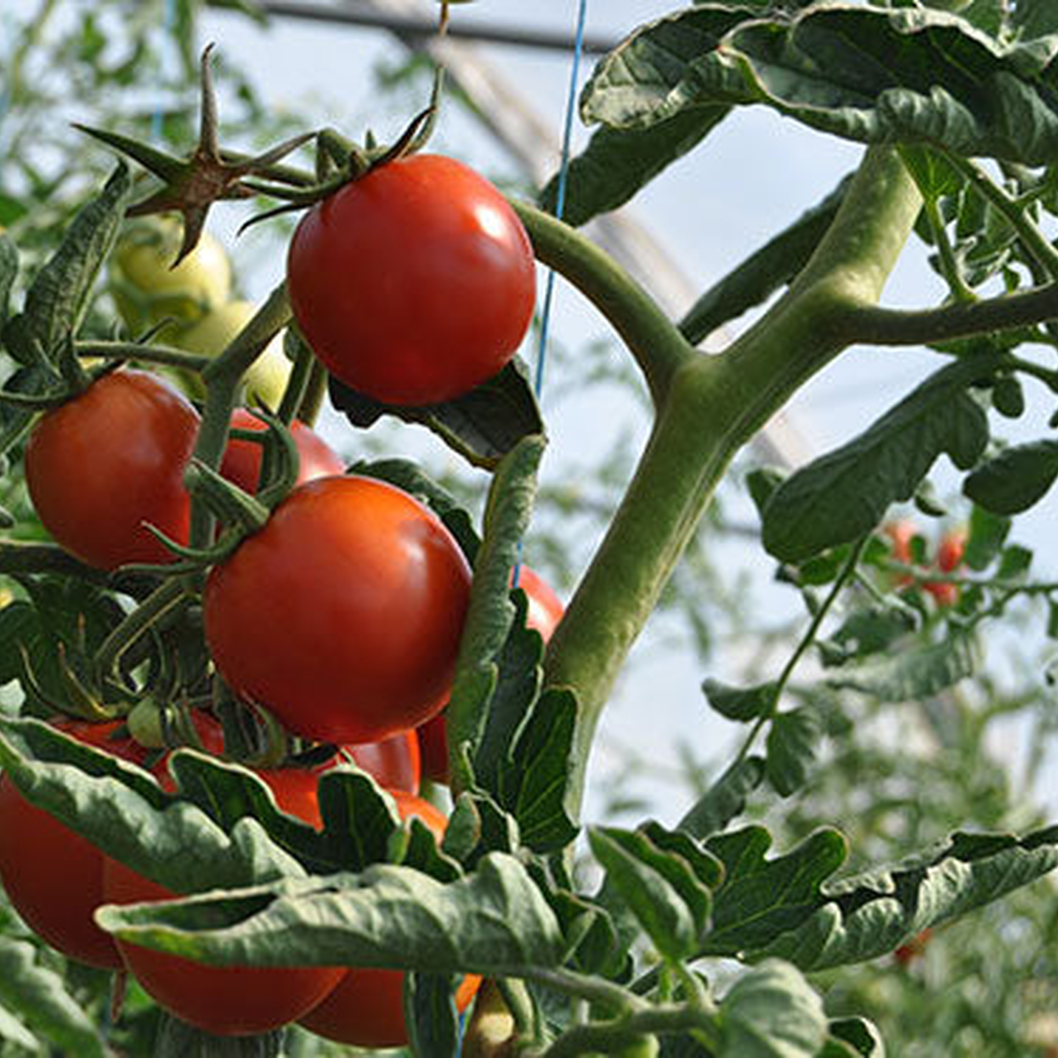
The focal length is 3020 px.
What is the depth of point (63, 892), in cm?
79.1
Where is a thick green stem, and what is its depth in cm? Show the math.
Pixel: (722, 431)
Edges: (553, 680), (898, 165)
Span in pixels = √((898 − 553)² + (680 − 165)²) = 620 px
Physical span ≈ 16.3 cm
Distance from the camera = focal length × physical span / span in pixels = 3020 × 16.3 / 620 = 79.4 cm
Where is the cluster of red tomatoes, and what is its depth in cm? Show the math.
Pixel: (298, 572)
Edges: (162, 1005), (417, 157)
Span in pixels = √((417 − 162)² + (1005 − 157)²) = 886 px
Physical span ≈ 22.5 cm
Distance from the camera = focal length × physical span / span in pixels = 3020 × 22.5 / 886 = 76.7 cm
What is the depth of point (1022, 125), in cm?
68.8
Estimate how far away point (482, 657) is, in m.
0.730
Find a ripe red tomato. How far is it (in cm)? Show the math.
Pixel: (340, 612)
Edges: (267, 708), (420, 504)
Span in pixels = √((420 − 267)² + (708 − 504)²) = 255 px
Physical span ≈ 6.3 cm
Distance from the camera = focal length × physical span / span in pixels = 3020 × 6.3 / 255 = 74.6 cm
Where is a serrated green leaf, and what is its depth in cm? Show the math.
Pixel: (363, 920)
Edges: (103, 926), (555, 920)
Span in pixels = √((555 − 103)² + (926 − 920)²) = 452 px
Physical span ≈ 9.1 cm
Distance from the camera = focal length × physical span / span in pixels = 3020 × 9.1 / 452 = 60.8 cm
